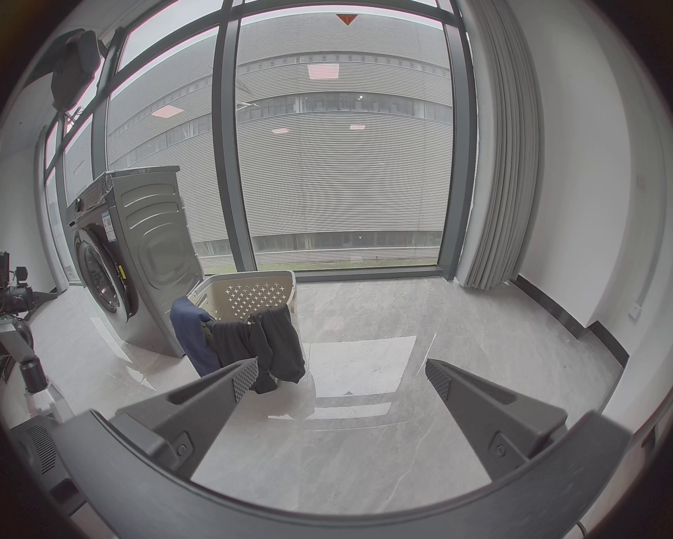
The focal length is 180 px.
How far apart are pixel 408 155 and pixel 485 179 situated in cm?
48.8

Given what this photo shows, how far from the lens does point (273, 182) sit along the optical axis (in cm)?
104.4

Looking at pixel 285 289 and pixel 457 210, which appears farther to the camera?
pixel 457 210

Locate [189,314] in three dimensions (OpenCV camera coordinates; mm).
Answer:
(-417, 128, 424)

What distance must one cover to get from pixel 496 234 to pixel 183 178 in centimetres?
206.7

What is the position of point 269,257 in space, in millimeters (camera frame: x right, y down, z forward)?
(-486, -87, 1273)

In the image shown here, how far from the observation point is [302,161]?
99.8 cm

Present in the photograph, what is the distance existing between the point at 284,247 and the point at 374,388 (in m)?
1.012

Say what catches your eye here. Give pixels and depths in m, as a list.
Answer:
- basket (245, 295): 0.701 m

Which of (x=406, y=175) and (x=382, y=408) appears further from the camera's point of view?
(x=406, y=175)

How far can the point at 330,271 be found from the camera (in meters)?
1.297

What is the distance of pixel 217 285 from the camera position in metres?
0.656

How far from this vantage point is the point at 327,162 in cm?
100.7

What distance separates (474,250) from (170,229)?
1.639 metres

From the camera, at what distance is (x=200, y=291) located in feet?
1.901

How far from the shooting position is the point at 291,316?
532 millimetres

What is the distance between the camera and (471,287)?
1.127 m

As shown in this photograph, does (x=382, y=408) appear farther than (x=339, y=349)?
No
